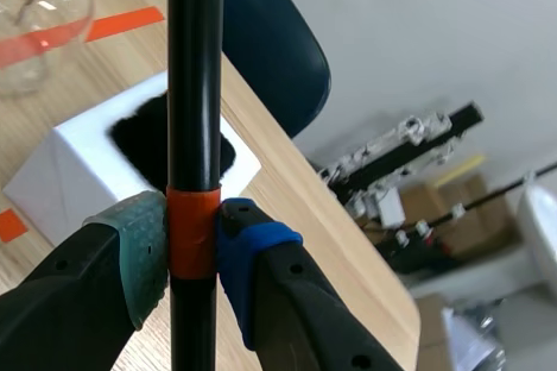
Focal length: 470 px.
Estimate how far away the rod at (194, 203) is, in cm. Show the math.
Actual size ≈ 1.3 cm
Edges: (166, 203), (219, 203)
Apparent size = 219 - 166 = 53 px
Depth = focal length · actual size / apparent size = 470 · 1.3 / 53 = 11.5 cm
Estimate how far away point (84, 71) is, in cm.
41.9
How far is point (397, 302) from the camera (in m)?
0.646
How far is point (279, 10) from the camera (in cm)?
64.0
